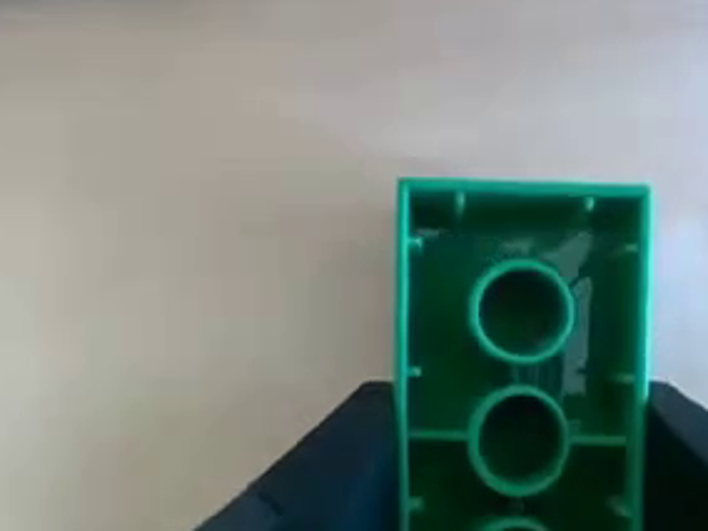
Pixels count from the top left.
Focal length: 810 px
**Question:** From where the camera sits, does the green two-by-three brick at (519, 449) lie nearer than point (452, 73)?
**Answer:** yes

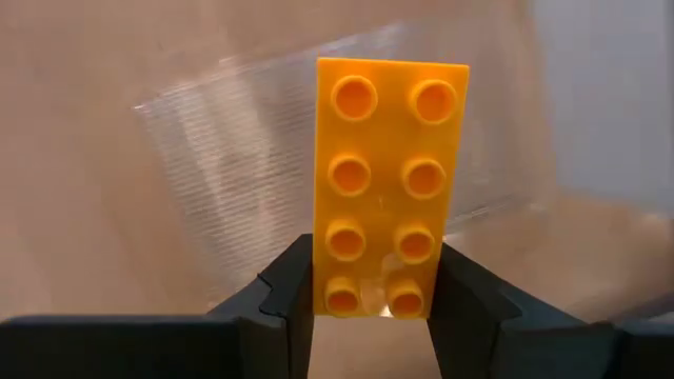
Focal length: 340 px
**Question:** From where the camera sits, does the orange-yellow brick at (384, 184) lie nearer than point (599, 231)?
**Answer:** yes

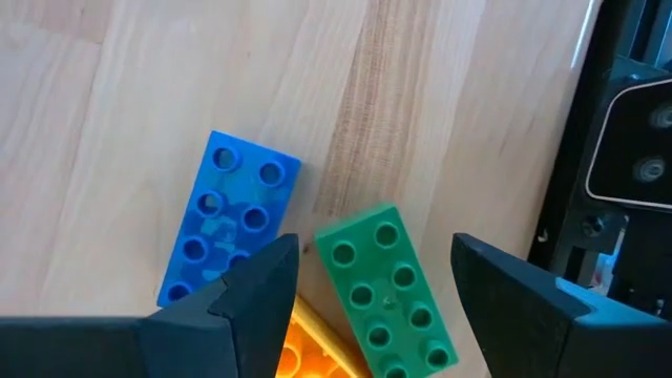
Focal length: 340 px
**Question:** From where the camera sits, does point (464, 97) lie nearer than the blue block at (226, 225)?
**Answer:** no

